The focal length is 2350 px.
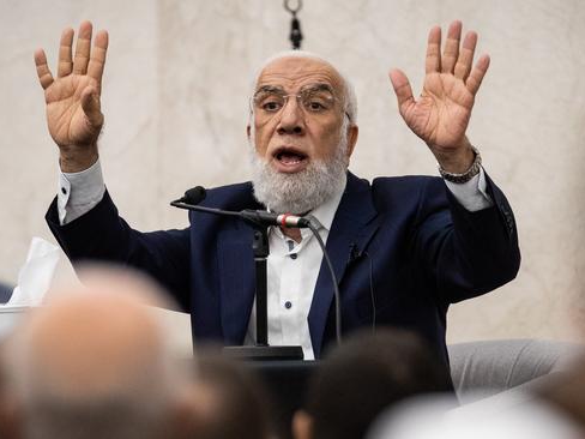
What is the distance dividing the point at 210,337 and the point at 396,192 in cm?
76

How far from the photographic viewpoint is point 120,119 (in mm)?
11677

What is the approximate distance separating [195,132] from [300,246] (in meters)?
4.50

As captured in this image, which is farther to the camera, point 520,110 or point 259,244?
point 520,110

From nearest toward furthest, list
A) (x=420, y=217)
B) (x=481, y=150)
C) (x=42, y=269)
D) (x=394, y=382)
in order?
(x=394, y=382) → (x=42, y=269) → (x=420, y=217) → (x=481, y=150)

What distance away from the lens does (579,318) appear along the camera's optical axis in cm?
183

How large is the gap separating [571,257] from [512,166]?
694mm

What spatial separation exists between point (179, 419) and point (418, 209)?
5.14 m

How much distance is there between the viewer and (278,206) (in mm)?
7215

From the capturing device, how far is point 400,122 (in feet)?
35.7

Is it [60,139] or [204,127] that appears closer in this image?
[60,139]

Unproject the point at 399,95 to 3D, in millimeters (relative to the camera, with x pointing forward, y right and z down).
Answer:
(5967, 273, -315)

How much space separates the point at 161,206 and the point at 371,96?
1.31 m

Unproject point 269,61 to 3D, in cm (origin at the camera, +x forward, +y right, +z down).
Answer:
(736, -7, -49)

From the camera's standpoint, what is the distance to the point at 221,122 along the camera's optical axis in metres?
11.3

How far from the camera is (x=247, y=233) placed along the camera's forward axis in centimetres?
698

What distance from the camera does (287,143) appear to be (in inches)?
284

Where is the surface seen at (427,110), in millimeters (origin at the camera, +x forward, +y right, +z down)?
(5869, 337, -271)

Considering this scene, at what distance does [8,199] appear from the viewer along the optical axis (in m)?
12.1

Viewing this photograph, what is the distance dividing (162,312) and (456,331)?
8946 mm

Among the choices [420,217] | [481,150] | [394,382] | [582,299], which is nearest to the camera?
[582,299]

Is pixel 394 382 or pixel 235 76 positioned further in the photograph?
pixel 235 76

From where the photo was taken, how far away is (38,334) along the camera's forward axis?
1.61m
